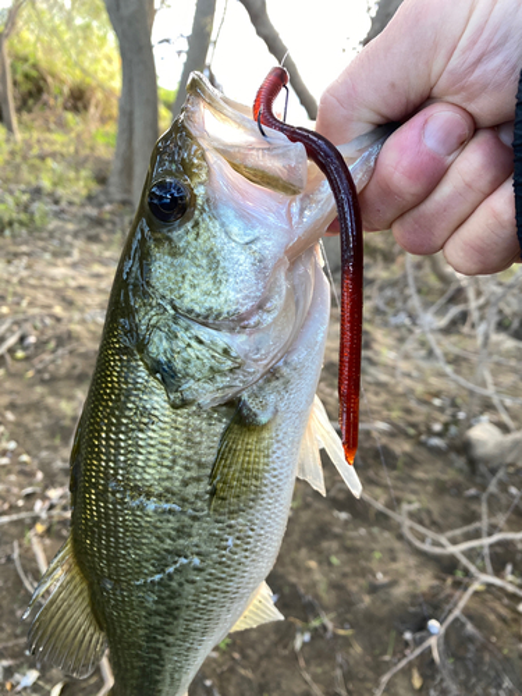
Q: How far from the camera would you say the soft plastic lure at column 348, row 248 is?
a) 17.2 cm
b) 95.6 cm
c) 53.9 cm
d) 30.4 cm
A: a
